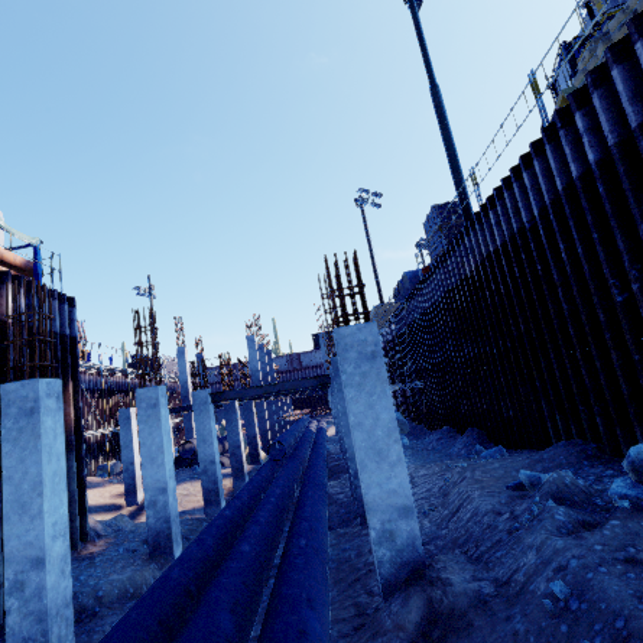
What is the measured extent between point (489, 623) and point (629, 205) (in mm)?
5938

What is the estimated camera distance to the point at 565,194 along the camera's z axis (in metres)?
8.47

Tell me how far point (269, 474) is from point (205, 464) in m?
2.91

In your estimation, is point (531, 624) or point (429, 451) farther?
point (429, 451)

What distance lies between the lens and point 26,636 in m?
5.98

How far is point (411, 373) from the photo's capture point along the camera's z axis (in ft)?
84.9

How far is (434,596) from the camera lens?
5555 millimetres

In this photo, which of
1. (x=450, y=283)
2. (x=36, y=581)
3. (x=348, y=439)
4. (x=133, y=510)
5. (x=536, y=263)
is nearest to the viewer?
(x=36, y=581)

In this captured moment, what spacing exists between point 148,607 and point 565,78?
1577 cm

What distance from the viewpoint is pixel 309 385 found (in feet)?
54.7

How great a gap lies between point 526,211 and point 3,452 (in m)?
10.4

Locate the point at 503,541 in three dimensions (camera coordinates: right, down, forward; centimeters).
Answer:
(237, 291, 662)

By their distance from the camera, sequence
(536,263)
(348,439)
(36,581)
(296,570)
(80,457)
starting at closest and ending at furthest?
(296,570)
(36,581)
(536,263)
(348,439)
(80,457)

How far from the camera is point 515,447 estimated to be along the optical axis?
13148 millimetres

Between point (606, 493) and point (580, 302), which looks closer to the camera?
point (606, 493)

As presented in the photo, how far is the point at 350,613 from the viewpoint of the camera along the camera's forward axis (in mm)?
6914

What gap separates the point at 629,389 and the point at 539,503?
8.58 ft

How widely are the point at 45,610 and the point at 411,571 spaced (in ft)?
15.9

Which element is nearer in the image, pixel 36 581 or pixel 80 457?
pixel 36 581

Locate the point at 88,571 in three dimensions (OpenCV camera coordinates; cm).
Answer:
(-528, 561, 1023)

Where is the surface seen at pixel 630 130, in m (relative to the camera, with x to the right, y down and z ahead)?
(4.30, -2.70, 6.85)

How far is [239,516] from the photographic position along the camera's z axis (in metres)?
9.31

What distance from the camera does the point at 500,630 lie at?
4.79 metres
